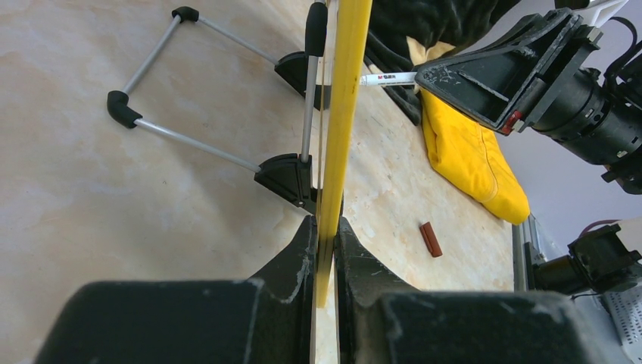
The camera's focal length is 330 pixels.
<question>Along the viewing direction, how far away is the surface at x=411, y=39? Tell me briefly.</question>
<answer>Estimated at 566 mm.</answer>
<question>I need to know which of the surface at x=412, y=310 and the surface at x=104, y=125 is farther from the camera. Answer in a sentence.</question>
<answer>It would be the surface at x=104, y=125.</answer>
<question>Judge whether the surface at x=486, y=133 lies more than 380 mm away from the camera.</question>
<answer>Yes</answer>
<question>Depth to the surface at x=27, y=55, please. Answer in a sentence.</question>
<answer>It's 181 mm away.</answer>
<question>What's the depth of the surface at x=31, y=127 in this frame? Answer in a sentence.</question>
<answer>I'd say 164 mm.</answer>
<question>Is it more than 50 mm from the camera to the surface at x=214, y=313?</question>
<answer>No</answer>
